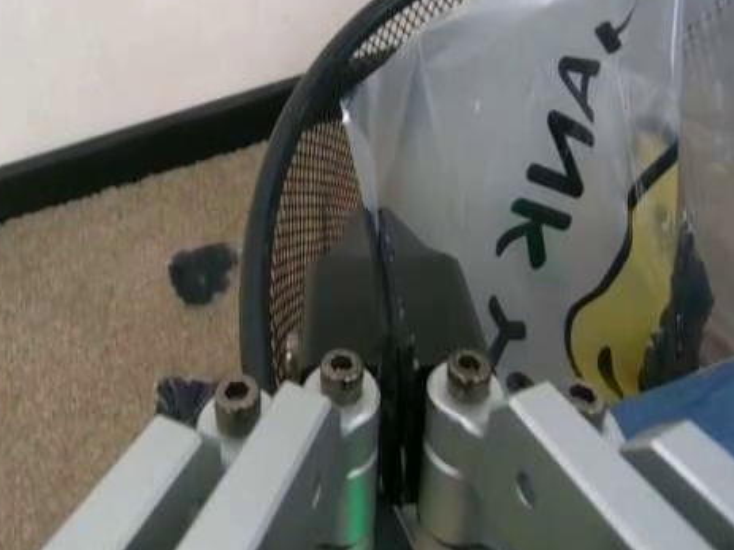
[INFO] the point at [206, 295]-the point at [197, 458] closer to camera: the point at [197, 458]
[INFO] the point at [330, 349] → the point at [206, 295] length: 15 inches
[INFO] sensor-to-point at [482, 495] distance: 4 inches
[INFO] camera depth of the point at [2, 366]: 16 inches
[INFO] distance the point at [191, 378] to the point at [482, 495]: 14 inches
